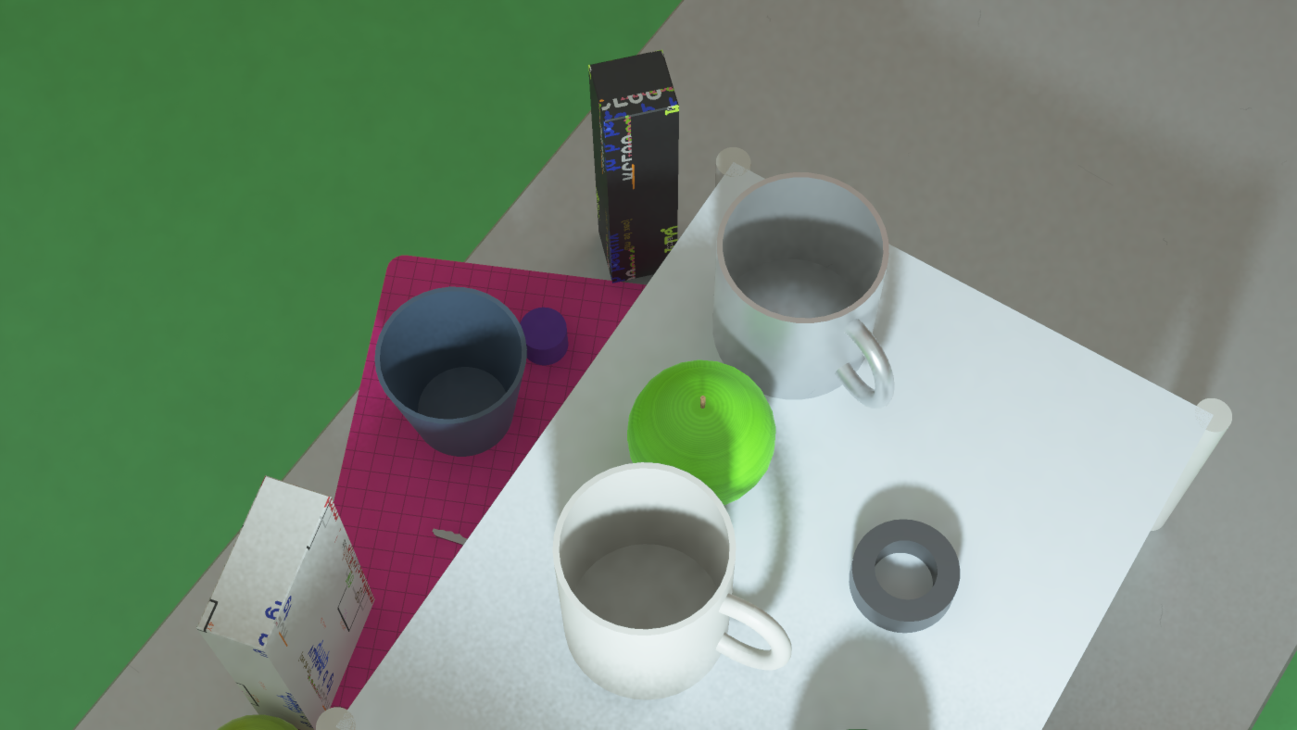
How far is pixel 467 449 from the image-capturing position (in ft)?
3.876

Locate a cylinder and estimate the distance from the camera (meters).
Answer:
(545, 335), 1.207 meters

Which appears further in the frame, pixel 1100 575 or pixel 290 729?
pixel 290 729

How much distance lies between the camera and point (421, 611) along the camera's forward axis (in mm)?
996

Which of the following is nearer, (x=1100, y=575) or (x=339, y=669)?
(x=1100, y=575)

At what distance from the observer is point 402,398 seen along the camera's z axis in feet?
3.840

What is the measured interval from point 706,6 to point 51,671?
1019mm

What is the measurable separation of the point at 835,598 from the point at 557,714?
15.5 centimetres

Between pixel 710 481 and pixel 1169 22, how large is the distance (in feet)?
1.882

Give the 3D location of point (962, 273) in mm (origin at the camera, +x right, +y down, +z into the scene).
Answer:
(204, -59, 1250)

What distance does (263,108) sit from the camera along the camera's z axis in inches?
86.46

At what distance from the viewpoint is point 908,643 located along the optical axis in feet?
3.238

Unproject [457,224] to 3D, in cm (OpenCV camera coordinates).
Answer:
(-21.2, -15.5, 212.9)

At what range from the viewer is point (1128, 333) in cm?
123.1

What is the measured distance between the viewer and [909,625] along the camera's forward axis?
978 millimetres

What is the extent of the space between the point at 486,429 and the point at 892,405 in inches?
9.99

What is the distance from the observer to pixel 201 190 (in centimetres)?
215.1

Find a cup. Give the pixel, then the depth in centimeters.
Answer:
[453, 368], 121.9 centimeters

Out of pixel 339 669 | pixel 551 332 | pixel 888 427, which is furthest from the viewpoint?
pixel 551 332
